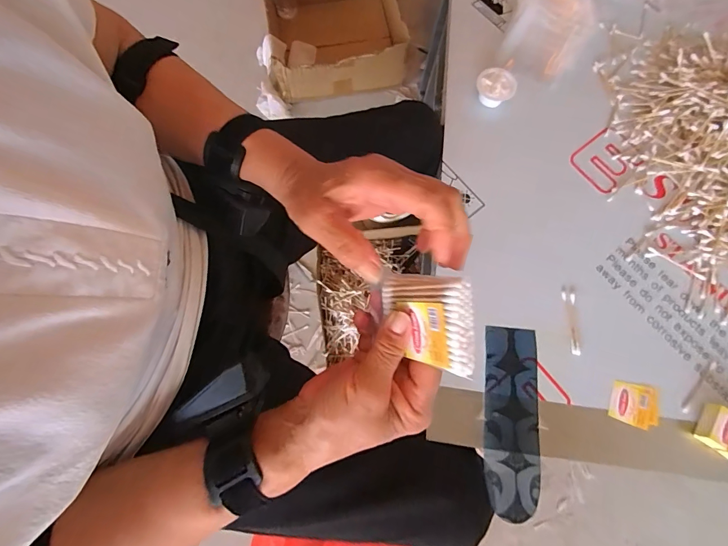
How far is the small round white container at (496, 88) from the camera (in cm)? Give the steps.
Endpoints: (476, 87), (517, 87)
Real size ≈ 5.9 cm
Size in the image = 517 − 476 = 41 px
Focal length ≈ 380 px
Distance from the camera = focal length × real size ÷ size in the image = 380 × 5.9 ÷ 41 = 54.7 cm
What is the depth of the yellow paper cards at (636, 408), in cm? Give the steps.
Endpoints: (608, 407), (659, 407)
Real size ≈ 5.7 cm
Size in the image = 659 − 608 = 51 px
Distance from the camera = focal length × real size ÷ size in the image = 380 × 5.7 ÷ 51 = 42.5 cm
